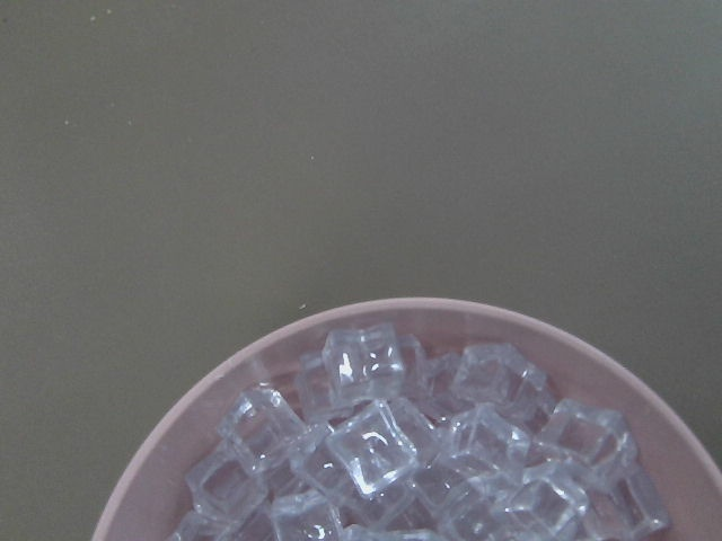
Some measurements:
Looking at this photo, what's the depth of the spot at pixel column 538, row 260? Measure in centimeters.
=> 26.7
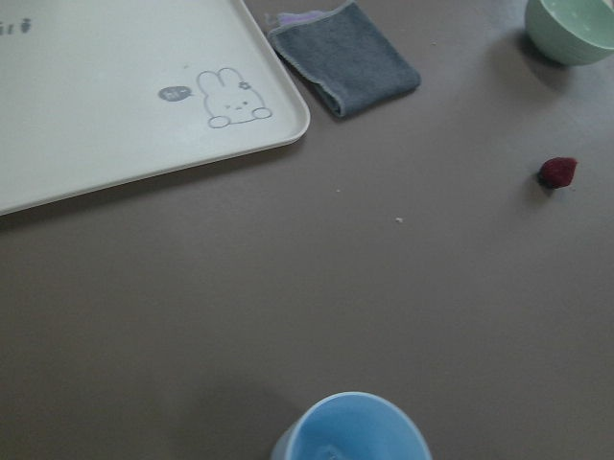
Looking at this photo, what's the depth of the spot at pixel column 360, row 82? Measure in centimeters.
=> 43.9
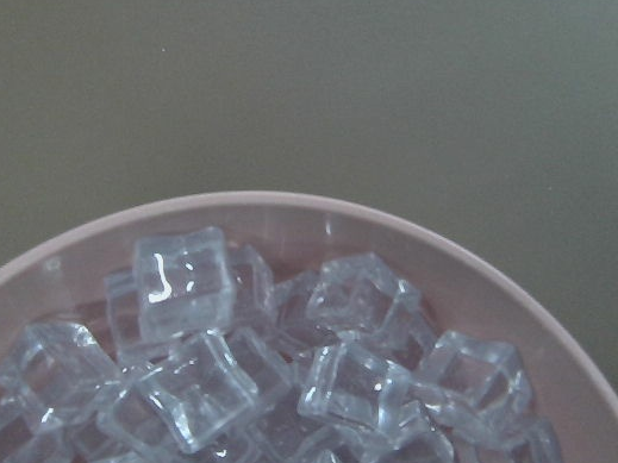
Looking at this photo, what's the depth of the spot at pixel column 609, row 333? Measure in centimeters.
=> 24.4
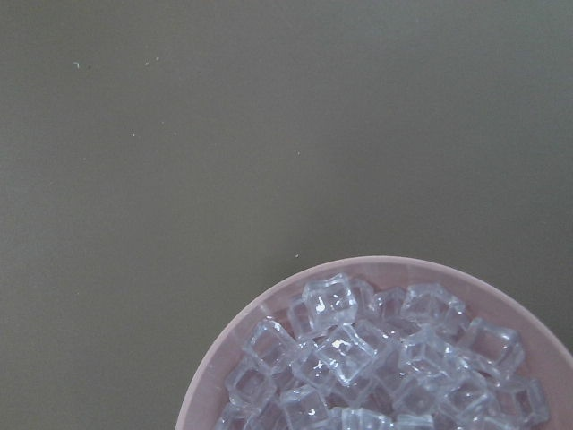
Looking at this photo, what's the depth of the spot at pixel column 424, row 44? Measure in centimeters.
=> 33.4
